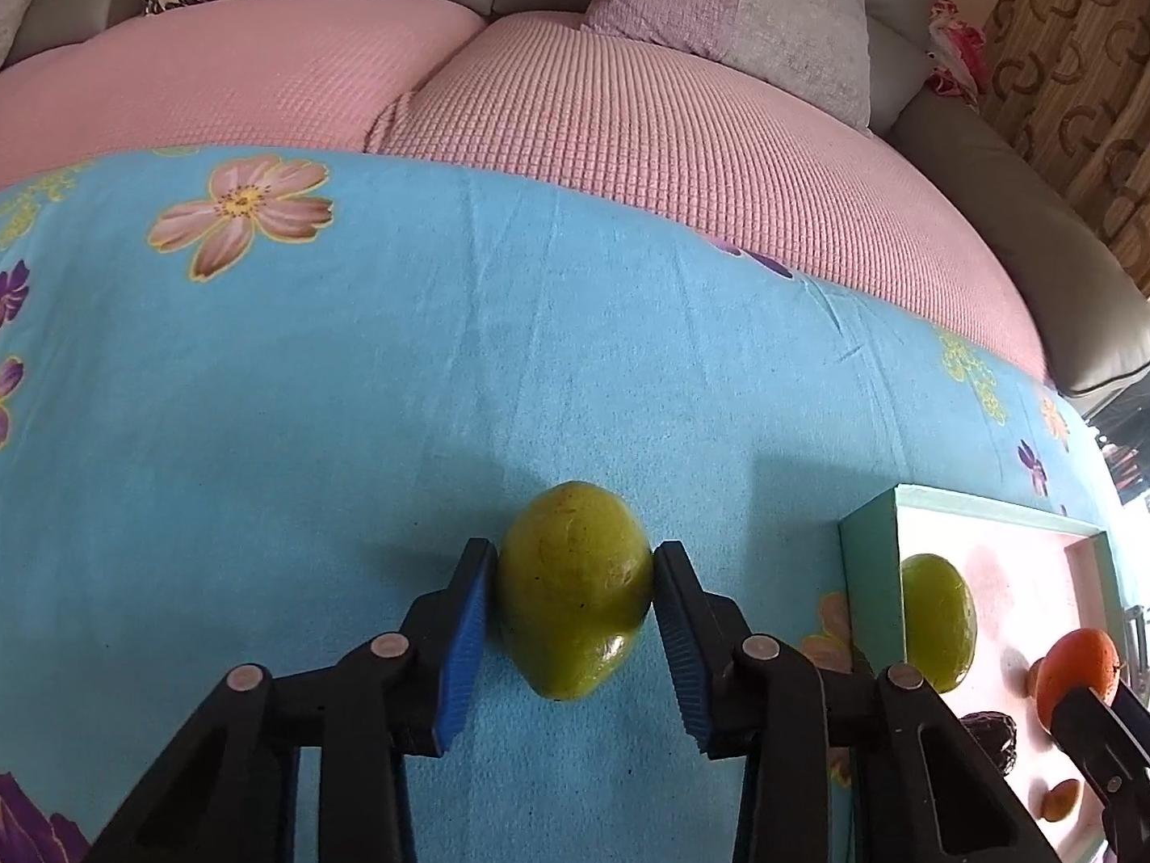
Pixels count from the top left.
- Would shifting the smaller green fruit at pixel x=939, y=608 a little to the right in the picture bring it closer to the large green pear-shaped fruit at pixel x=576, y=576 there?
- No.
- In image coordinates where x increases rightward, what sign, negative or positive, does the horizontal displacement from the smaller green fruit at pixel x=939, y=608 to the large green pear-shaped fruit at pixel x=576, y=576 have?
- Negative.
